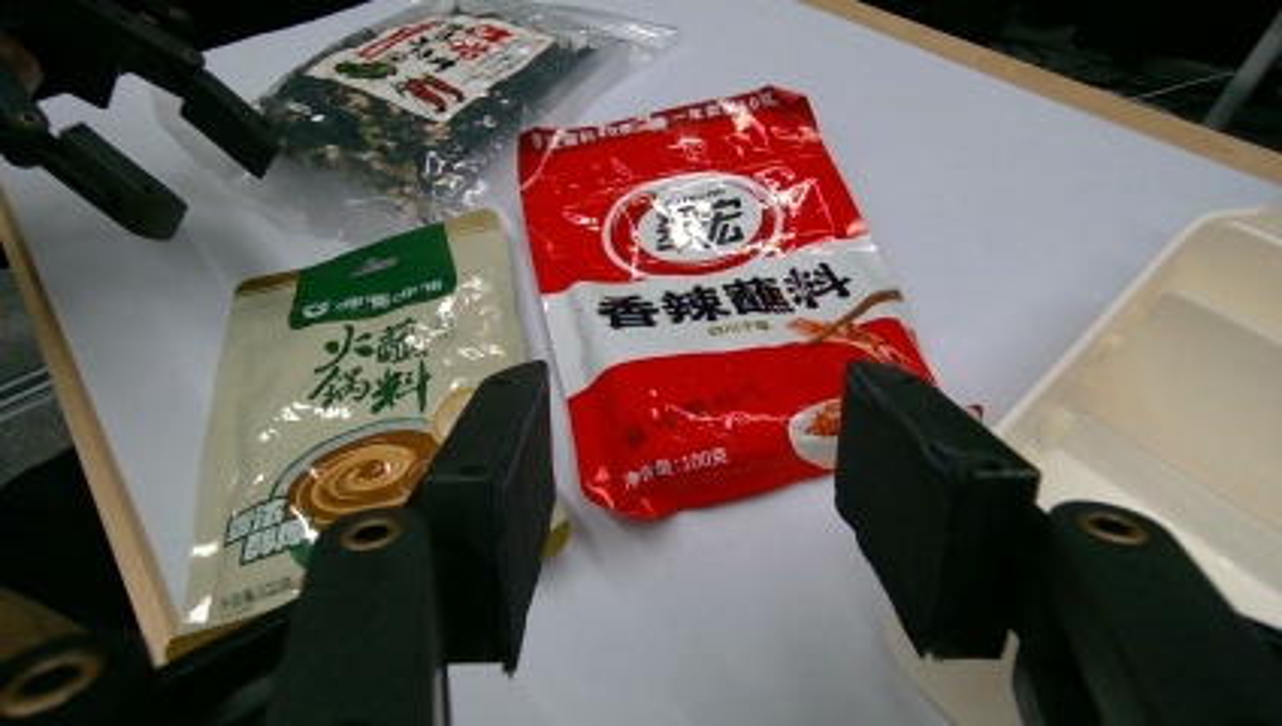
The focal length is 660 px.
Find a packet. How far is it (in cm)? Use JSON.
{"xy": [718, 291], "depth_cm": 29.0}
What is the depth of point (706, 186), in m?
0.327
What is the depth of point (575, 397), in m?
0.257
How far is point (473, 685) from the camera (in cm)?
19.6
